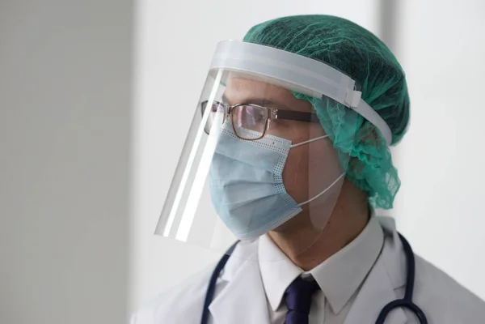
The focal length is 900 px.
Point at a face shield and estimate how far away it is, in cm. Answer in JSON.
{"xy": [263, 150], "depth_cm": 110.7}
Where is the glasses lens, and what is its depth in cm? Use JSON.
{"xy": [249, 121], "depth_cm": 111.4}
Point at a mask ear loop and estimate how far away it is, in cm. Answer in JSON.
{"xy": [324, 190], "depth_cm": 114.0}
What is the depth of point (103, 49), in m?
1.538
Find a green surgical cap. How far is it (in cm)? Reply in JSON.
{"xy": [370, 82], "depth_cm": 117.0}
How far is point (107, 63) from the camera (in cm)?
154.1
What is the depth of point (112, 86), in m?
1.546
